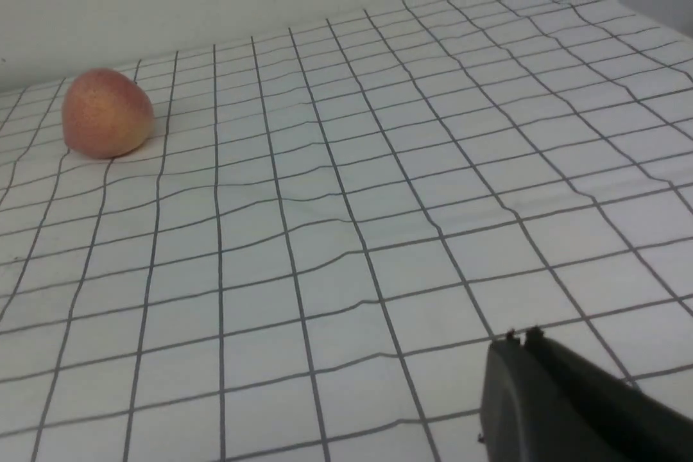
Q1. I need the width of the peach at (106, 113). In inches, please.
A1. I'd estimate 3.0 in.

Q2. What is the depth value of the peach at (106, 113), in inches?
A2. The camera is 19.3 in from the peach at (106, 113).

